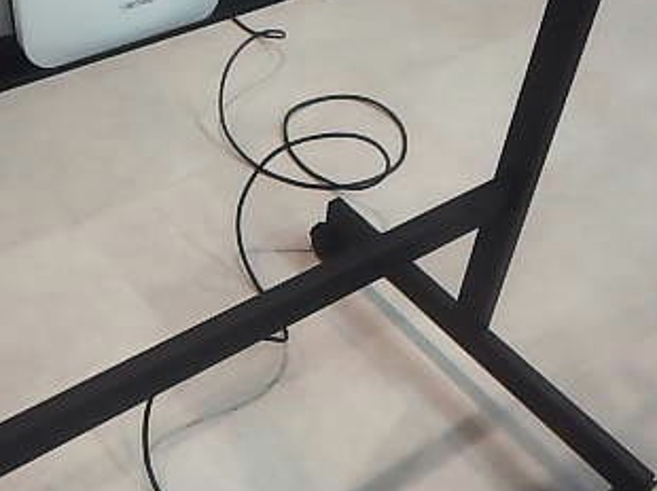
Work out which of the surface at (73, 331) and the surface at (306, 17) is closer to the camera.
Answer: surface at (73, 331)
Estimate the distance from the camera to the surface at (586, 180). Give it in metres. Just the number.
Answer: 1.59
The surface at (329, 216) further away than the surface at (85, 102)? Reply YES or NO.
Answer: NO
